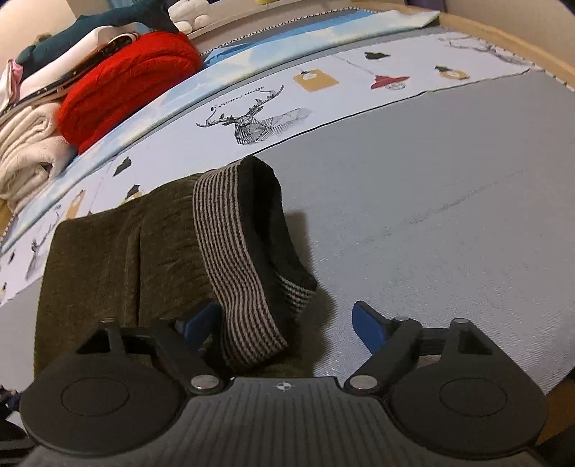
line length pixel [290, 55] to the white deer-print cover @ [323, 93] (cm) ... 29.7
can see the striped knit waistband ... Yes
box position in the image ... Not in the image
